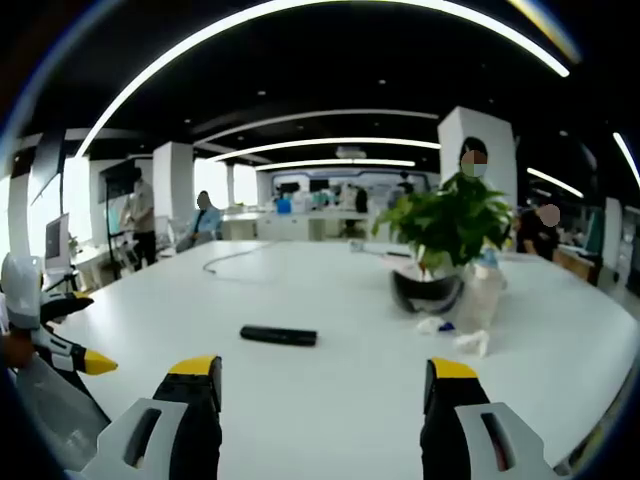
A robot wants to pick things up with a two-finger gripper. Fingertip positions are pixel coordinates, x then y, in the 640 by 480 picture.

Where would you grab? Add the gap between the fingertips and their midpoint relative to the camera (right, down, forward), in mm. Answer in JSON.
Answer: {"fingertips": [[271, 348], [284, 327]], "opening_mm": 69, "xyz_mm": [-81, 146, 373]}

